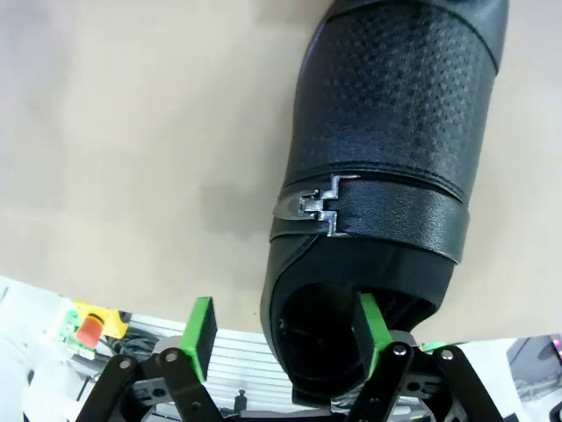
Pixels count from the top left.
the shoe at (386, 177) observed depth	112 millimeters
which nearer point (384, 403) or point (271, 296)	point (384, 403)
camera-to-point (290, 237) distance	132 millimeters
